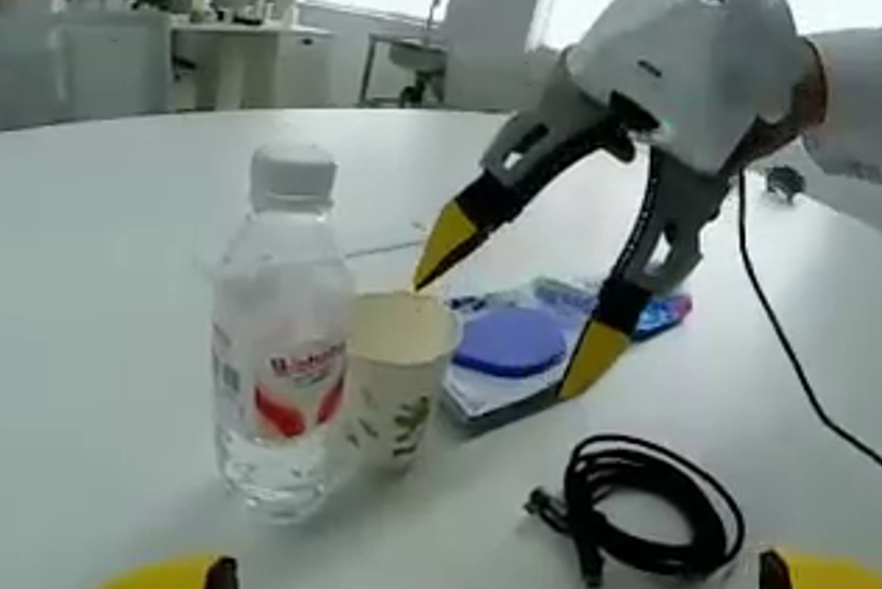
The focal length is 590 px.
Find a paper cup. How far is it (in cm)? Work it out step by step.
Position in the image: (406, 336)
Edges: (388, 466), (409, 294)
Apparent size = sqrt((409 - 388)^2 + (466 - 294)^2) = 173 px
True size ≈ 9.6 cm
Depth = focal length * true size / apparent size = 590 * 9.6 / 173 = 32.7 cm
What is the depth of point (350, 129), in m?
1.004
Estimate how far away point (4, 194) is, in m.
0.479
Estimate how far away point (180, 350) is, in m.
0.356
